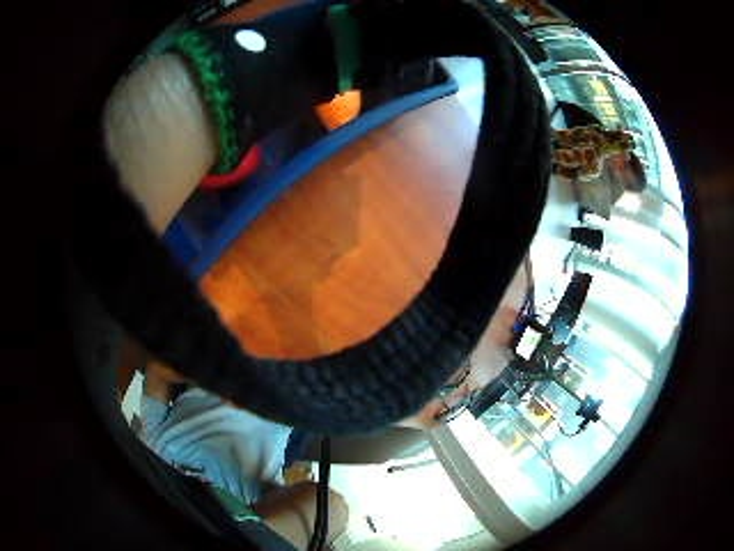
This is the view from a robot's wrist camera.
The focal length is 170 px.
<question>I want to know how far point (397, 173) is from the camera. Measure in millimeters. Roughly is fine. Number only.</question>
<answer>225</answer>
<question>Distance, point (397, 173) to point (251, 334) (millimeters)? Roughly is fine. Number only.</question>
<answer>330</answer>
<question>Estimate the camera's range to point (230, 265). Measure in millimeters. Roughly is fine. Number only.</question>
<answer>195</answer>
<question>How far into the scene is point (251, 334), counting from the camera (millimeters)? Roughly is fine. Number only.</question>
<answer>226</answer>
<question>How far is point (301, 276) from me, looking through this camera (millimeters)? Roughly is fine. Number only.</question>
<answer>227</answer>
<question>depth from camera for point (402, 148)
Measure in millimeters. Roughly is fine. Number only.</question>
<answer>217</answer>
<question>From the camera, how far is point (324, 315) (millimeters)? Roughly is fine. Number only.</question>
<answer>250</answer>
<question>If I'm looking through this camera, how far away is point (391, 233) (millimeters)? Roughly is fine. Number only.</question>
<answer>245</answer>
